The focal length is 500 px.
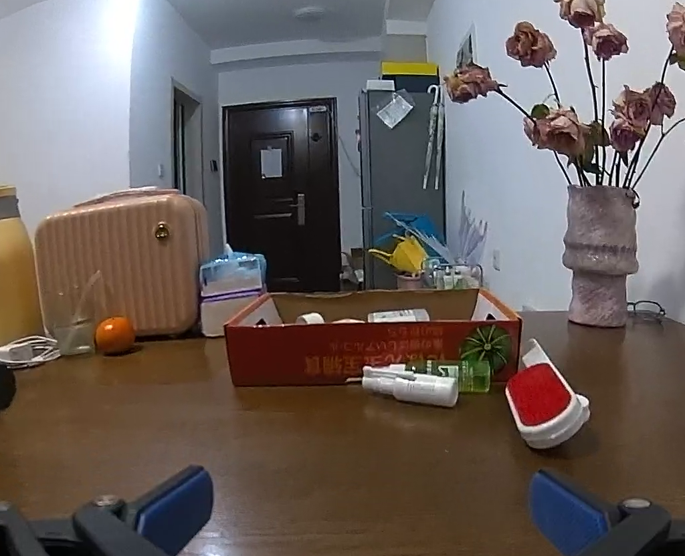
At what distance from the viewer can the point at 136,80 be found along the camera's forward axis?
2888 mm

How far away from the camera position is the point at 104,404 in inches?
20.07

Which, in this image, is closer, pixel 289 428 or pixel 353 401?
pixel 289 428

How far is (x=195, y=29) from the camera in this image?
4.008 meters

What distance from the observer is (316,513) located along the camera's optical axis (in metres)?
0.298

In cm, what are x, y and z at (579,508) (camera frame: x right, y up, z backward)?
(5.1, -4.8, -9.0)

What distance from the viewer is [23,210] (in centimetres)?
284.6

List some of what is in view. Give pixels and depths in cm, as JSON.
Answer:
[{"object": "white spray bottle", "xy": [411, 385], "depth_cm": 47.1}, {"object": "green bottle", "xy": [454, 372], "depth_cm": 49.3}, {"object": "yellow flask", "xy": [3, 267], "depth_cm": 77.7}, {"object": "red cardboard box", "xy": [371, 353], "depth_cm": 53.3}]

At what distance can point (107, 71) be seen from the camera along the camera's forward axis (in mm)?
2767

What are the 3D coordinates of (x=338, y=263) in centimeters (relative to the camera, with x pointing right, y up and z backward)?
(-4.5, 14.7, -507.3)

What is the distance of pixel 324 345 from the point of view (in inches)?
21.09

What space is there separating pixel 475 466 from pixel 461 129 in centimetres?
265.1

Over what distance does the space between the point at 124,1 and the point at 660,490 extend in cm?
358.8

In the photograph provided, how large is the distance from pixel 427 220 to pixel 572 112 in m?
2.452

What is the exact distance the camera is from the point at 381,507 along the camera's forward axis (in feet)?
0.984

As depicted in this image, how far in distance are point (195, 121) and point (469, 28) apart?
2767mm

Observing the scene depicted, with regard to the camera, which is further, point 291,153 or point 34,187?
point 291,153

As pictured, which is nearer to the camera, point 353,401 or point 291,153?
point 353,401
